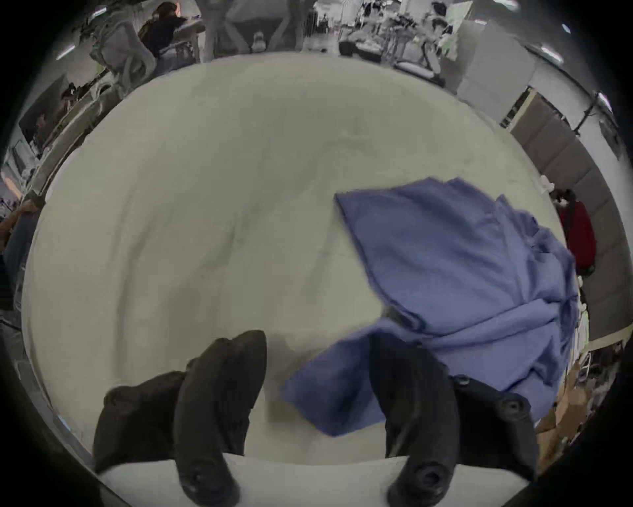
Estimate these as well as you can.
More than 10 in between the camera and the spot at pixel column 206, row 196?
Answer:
Nope.
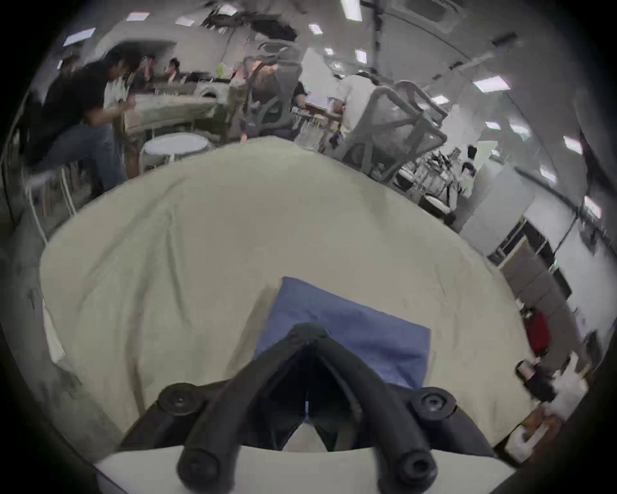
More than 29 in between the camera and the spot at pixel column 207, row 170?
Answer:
Nope.
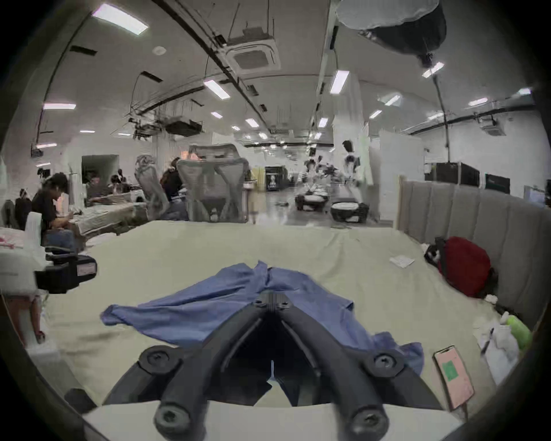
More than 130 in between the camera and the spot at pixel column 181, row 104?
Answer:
Yep.
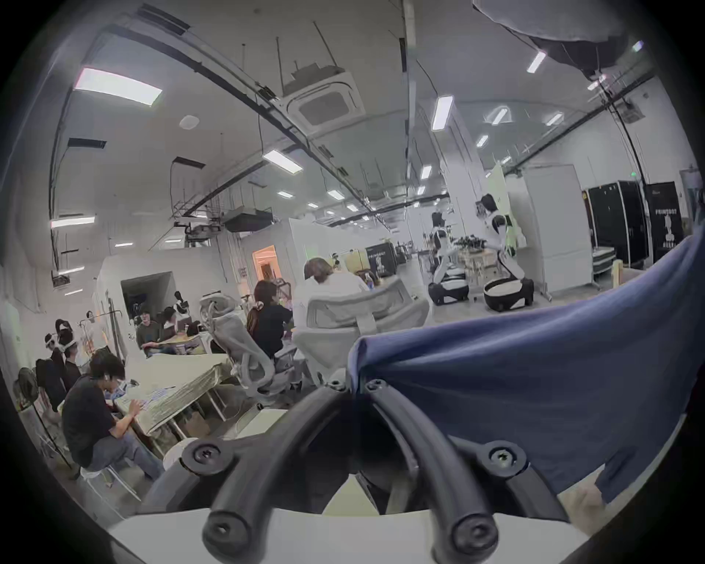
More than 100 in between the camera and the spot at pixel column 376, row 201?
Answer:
Yep.
